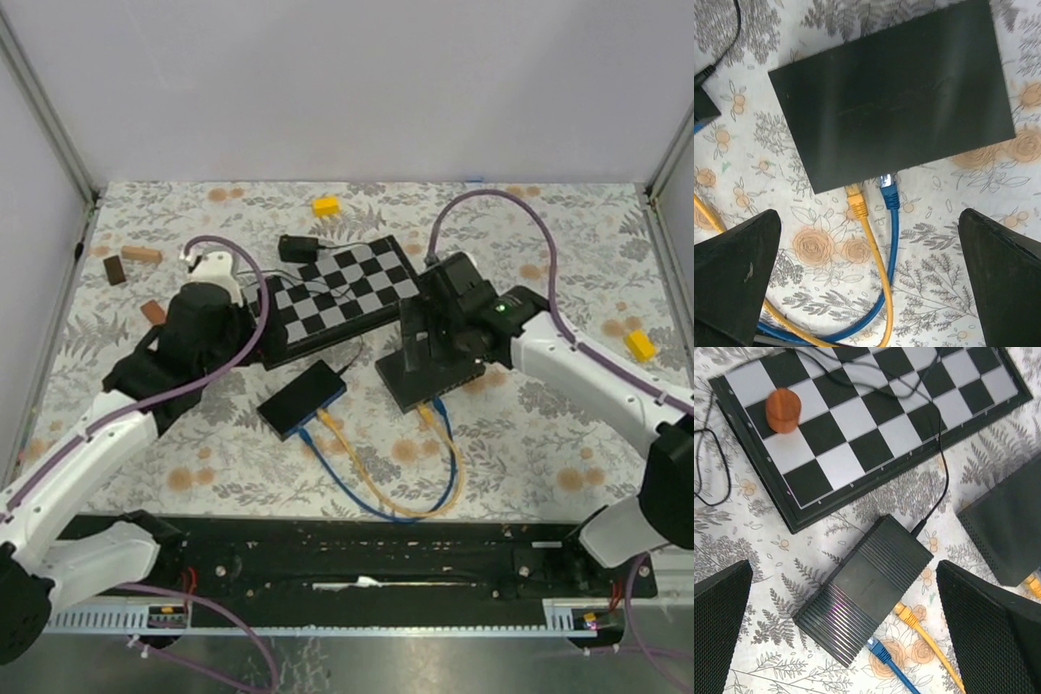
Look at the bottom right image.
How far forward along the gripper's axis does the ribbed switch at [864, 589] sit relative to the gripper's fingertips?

6.1cm

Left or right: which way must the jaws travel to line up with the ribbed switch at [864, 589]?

right

